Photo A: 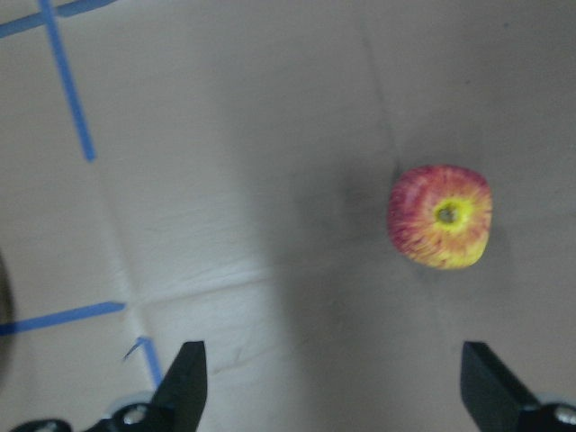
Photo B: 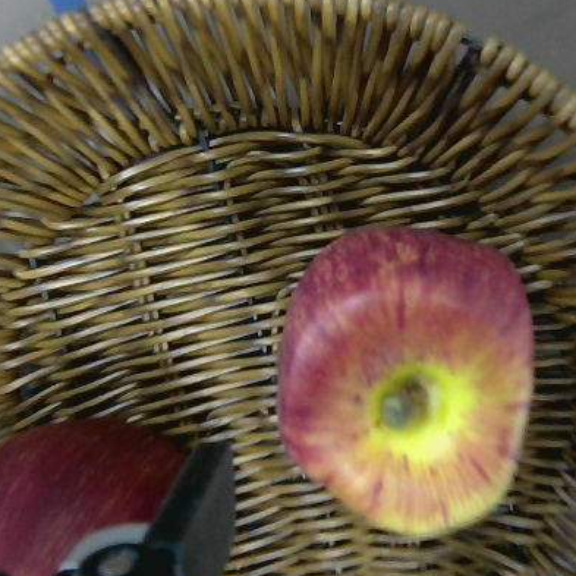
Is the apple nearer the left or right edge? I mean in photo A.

right

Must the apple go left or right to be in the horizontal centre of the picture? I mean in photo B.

left

